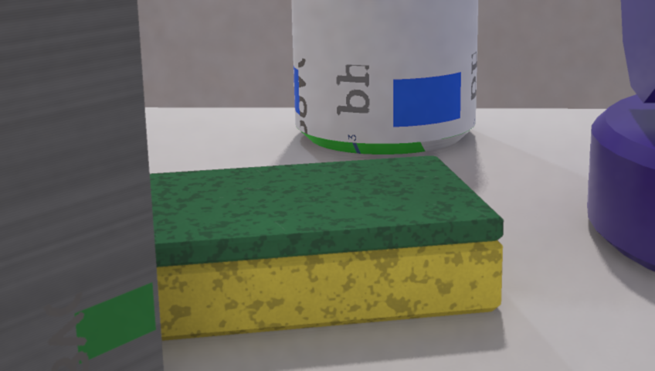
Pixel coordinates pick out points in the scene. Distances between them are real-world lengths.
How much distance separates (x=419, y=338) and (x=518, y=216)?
10.1 cm

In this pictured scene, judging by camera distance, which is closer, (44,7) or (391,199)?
(44,7)

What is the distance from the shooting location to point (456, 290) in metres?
0.264

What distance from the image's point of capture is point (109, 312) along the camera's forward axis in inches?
8.53

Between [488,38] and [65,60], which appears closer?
[65,60]

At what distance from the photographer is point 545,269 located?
29.8 cm

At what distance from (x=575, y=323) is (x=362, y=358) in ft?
0.187

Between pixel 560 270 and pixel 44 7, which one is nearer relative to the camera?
pixel 44 7

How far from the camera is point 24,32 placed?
190mm

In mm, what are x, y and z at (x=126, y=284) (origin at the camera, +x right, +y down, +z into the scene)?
(-42, 21, 219)

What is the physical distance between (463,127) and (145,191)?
23.3 centimetres

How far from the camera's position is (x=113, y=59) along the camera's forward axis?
0.678 ft

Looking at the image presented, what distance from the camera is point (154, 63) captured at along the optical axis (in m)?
0.883

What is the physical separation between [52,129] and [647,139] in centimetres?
17.6

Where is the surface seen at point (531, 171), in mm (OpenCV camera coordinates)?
(78, -5, 396)

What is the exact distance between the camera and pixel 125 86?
21.0 centimetres

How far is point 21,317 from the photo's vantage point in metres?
0.199
